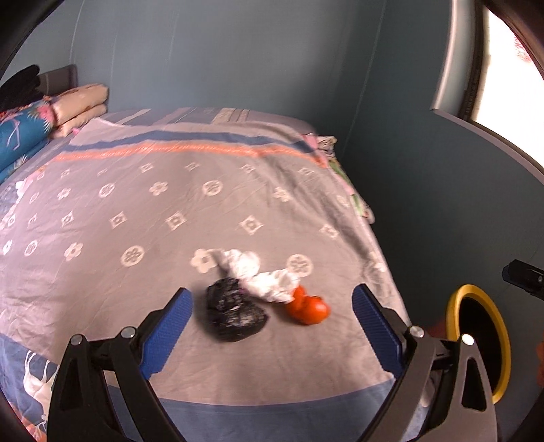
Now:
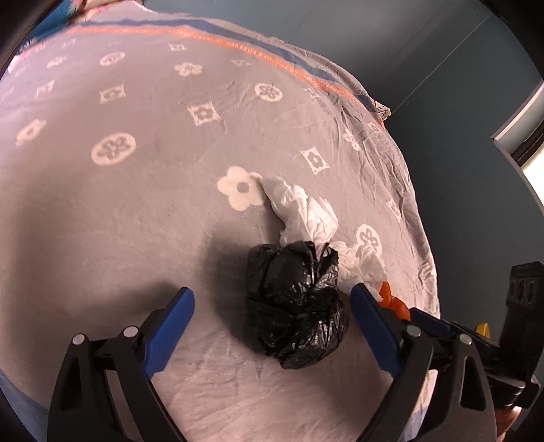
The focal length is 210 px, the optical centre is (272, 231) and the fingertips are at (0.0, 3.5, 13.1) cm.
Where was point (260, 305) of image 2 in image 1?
[210, 311]
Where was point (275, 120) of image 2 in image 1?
[219, 208]
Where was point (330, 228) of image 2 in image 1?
[252, 267]
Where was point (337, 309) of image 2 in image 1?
[252, 308]
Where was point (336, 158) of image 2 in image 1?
[269, 215]
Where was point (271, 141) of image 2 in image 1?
[218, 224]
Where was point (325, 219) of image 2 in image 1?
[249, 263]
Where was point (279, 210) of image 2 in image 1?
[223, 266]
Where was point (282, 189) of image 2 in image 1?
[221, 255]
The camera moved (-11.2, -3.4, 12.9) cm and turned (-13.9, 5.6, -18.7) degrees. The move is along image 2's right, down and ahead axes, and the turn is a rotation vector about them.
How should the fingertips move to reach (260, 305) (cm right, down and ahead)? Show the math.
Same point in image 1: (210, 311)
Lens distortion: too large to triangulate
Depth ~ 11.1 cm
Right of the camera ~ -0.6 cm
Down from the camera ~ 4.1 cm
From the fingertips = (right, down, depth) - fingertips = (-0.6, 4.1, 11.1) - (0.0, 3.5, 13.1) = (-0.6, 0.6, -2.0) cm
Would the fingertips close on that exact spot? yes
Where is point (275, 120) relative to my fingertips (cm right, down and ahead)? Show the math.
Same point in image 1: (219, 208)
Lens distortion: large, but it mostly cancels out here
Corrected for the turn = (219, 208) rotated by (13.9, -5.6, 18.7) degrees = (212, 132)
Parallax in x = 212 - 275 = -63 px
Pixels from centre = 212 - 272 = -60 px
Depth = (focal length * move right - pixels from centre * move ahead) / parallax = (210 * (-11.2) - (-60) * 12.9) / (-63) = (-2352 - (-774)) / (-63) = -1578 / (-63) = 25.0 cm
Right of the camera ~ 0.4 cm
Down from the camera ~ -14.6 cm
From the fingertips = (right, down, depth) - fingertips = (0.4, -14.6, 25.0) - (0.0, 3.5, 13.1) = (0.4, -18.1, 11.9) cm
Would the fingertips close on that exact spot? no
